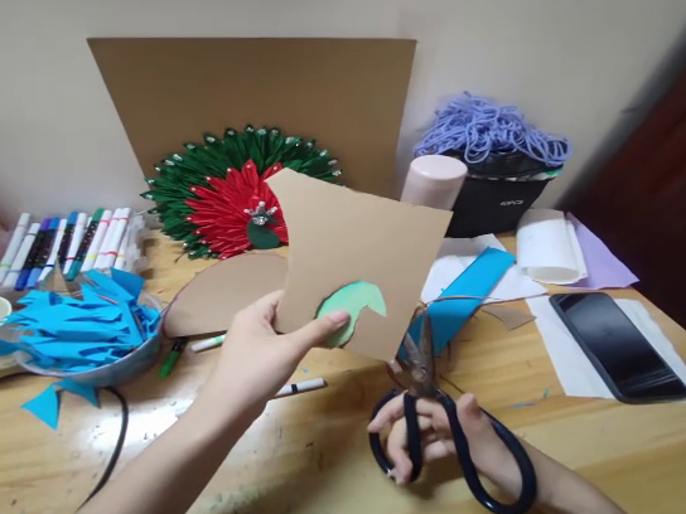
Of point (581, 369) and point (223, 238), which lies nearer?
point (581, 369)

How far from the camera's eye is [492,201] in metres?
0.510

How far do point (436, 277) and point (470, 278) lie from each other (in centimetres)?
4.0

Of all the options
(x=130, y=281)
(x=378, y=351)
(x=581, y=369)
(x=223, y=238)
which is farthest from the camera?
(x=223, y=238)

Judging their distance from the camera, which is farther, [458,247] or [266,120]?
[458,247]

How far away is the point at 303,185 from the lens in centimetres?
30.7

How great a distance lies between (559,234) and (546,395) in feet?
0.919

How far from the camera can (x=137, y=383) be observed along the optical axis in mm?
382

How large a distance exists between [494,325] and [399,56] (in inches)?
15.70

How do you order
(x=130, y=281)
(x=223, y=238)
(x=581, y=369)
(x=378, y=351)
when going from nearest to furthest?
(x=378, y=351) → (x=130, y=281) → (x=581, y=369) → (x=223, y=238)

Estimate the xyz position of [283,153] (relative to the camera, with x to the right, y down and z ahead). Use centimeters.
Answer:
(-7.0, -16.3, 45.8)

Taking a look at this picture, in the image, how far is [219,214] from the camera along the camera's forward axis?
481 millimetres

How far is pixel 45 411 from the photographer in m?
0.358

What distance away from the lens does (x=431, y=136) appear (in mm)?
469

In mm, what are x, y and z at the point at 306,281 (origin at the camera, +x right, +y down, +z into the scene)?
(-27, 23, 293)

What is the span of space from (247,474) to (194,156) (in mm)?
406

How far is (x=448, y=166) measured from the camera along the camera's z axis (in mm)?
419

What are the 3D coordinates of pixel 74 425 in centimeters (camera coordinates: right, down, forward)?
(-23.2, 19.2, 35.0)

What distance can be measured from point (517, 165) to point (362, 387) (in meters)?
0.364

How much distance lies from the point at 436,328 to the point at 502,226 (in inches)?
9.24

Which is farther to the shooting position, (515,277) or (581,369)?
(515,277)

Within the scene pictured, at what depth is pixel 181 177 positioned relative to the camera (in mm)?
448

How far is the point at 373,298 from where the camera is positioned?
0.975ft
